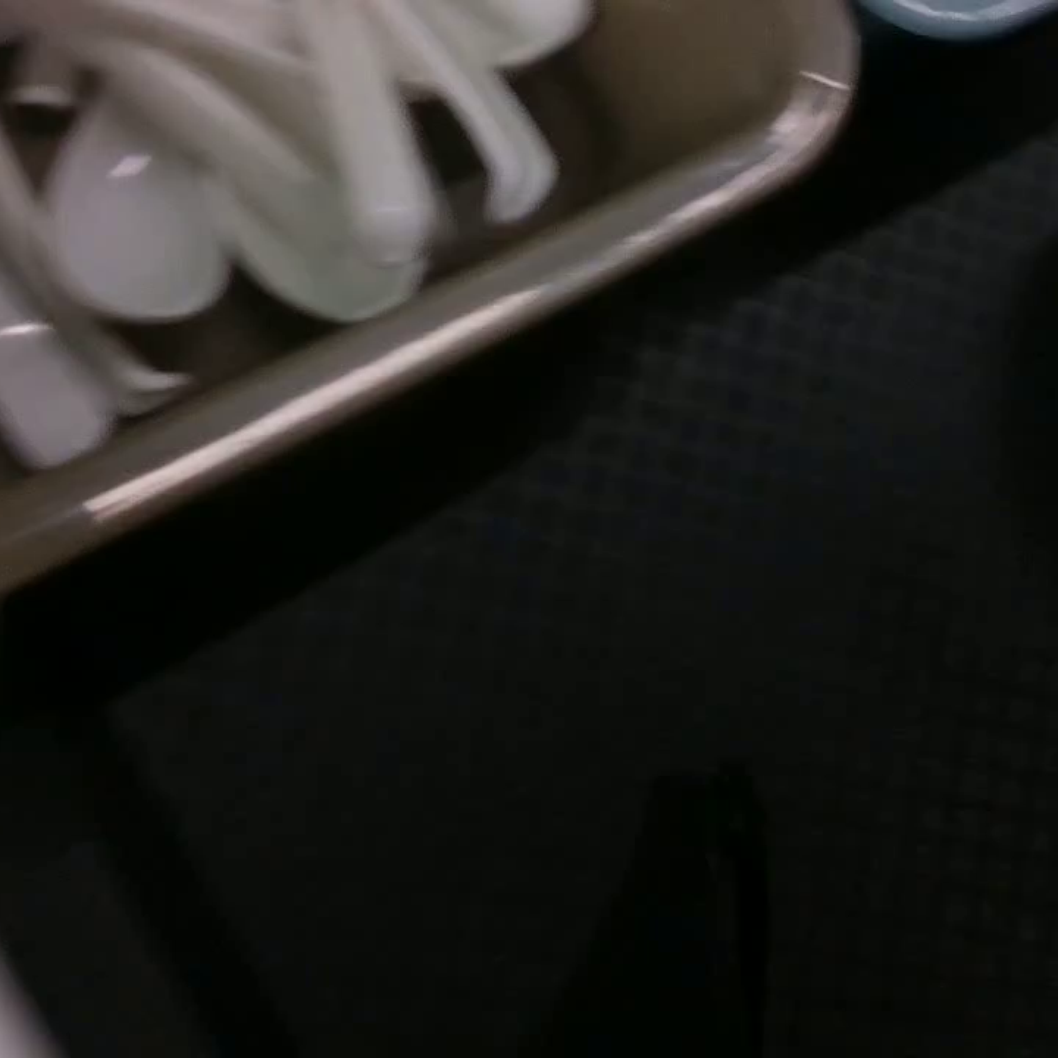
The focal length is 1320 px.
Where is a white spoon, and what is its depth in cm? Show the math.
Location: (137, 240)
Edge pixels: (90, 107), (159, 320)
Apparent size = sqrt((159 - 90)^2 + (320 - 107)^2) = 224 px
True size: about 5.5 cm
Distance from the camera = focal length * true size / apparent size = 1320 * 5.5 / 224 = 32.4 cm
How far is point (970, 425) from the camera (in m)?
0.38
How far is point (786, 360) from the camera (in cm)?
36.7
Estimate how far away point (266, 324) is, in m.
0.32
